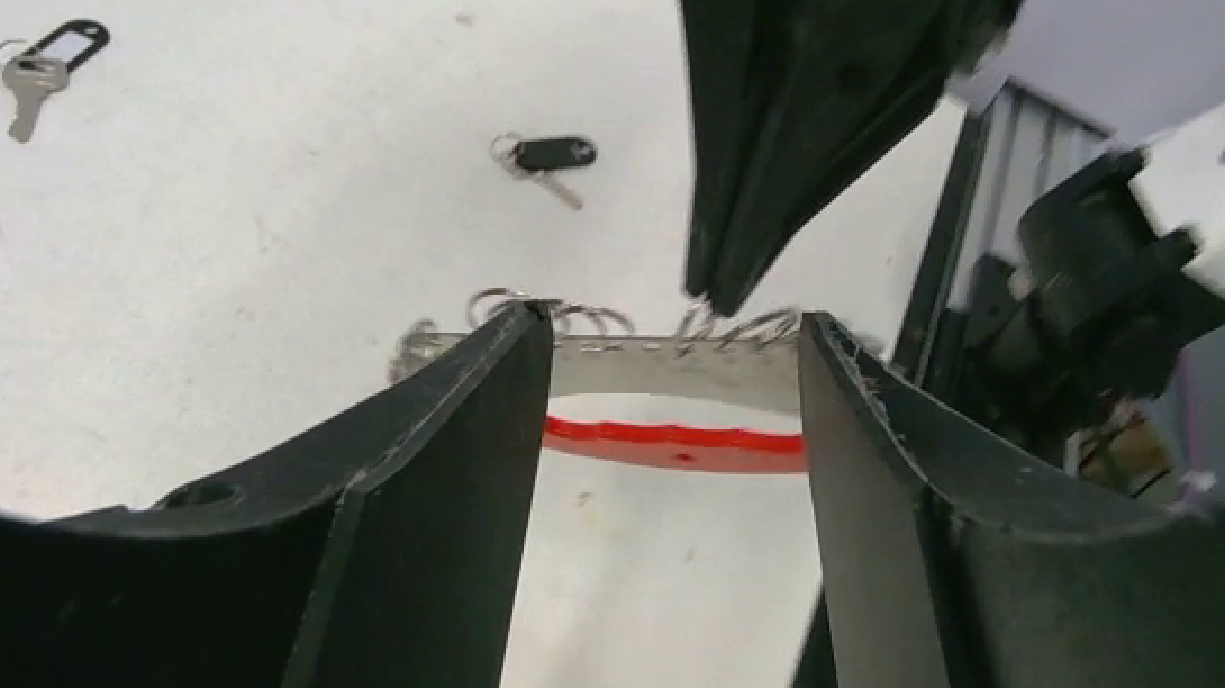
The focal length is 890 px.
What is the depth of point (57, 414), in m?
0.326
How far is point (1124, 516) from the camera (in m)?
0.064
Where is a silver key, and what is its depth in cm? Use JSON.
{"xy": [37, 77], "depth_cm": 41.7}
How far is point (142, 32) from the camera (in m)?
0.458
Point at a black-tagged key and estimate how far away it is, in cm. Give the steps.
Location: (536, 156)
Edges: (513, 155), (596, 155)
Apparent size = 596 - 513 = 83 px
Physical size ≈ 4.7 cm
Distance from the camera = focal length · physical size / apparent size = 890 · 4.7 / 83 = 50.4 cm
